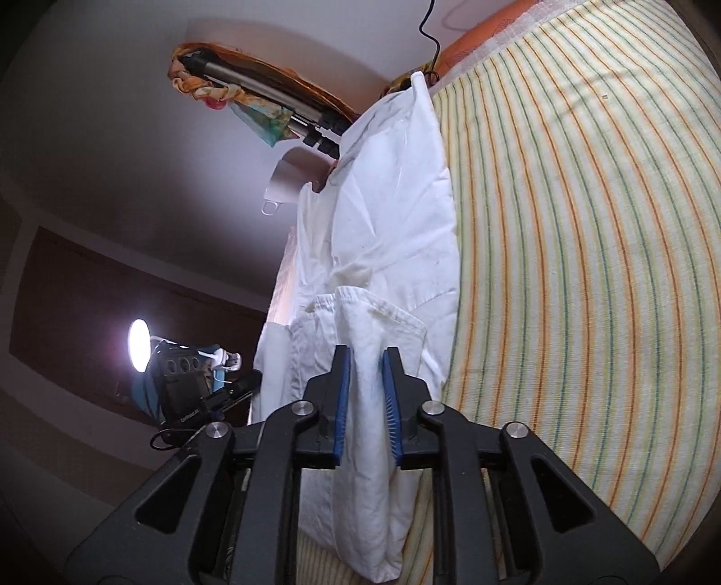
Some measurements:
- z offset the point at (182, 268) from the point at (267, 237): 59 centimetres
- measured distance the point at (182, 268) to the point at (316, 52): 162 centimetres
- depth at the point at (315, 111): 35 centimetres
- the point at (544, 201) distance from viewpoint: 10 centimetres
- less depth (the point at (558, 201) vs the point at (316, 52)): the point at (558, 201)
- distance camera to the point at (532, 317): 9 centimetres
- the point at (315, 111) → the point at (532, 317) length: 39 centimetres
